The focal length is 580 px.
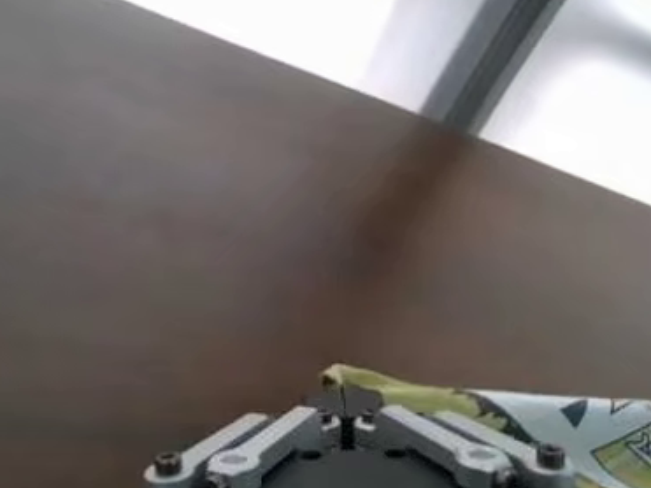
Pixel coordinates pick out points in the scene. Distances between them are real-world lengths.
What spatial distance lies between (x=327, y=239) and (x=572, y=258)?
0.239 metres

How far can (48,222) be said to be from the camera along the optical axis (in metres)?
0.250

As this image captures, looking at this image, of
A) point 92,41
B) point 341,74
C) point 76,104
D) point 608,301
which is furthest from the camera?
point 341,74

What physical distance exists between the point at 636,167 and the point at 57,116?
0.887 meters

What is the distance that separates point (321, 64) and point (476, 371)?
0.494 metres

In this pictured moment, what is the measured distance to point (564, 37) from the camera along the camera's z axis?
2.483ft

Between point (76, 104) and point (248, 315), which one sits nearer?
point (248, 315)

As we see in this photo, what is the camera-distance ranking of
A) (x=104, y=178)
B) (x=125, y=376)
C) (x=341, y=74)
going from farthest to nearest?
(x=341, y=74), (x=104, y=178), (x=125, y=376)

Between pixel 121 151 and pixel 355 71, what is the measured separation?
1.497 ft

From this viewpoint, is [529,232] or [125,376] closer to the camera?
[125,376]

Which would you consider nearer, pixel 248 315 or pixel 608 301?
pixel 248 315

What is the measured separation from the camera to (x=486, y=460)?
6.30 inches

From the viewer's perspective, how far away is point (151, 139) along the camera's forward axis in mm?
336

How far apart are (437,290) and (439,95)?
47.3cm

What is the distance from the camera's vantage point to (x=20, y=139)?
28.4cm

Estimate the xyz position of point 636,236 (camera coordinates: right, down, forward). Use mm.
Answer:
(309, -8, 575)

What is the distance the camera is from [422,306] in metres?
0.328

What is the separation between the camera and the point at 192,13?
0.632 metres

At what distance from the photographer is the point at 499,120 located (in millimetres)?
824

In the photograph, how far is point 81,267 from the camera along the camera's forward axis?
240 mm

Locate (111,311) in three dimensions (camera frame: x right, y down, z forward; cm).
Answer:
(-8.6, 2.7, 22.9)

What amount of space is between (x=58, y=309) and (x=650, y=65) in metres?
0.851

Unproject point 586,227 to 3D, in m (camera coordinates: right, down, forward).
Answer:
(0.243, -0.015, 0.538)
